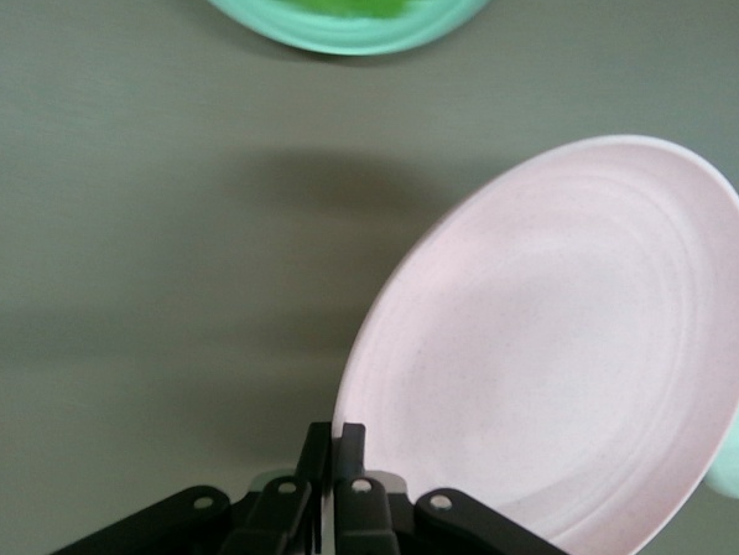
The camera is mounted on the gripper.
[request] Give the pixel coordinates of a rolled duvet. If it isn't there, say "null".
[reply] null
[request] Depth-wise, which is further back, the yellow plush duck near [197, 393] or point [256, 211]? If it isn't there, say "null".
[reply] null
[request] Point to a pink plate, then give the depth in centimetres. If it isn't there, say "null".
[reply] [571, 357], 19.5 cm
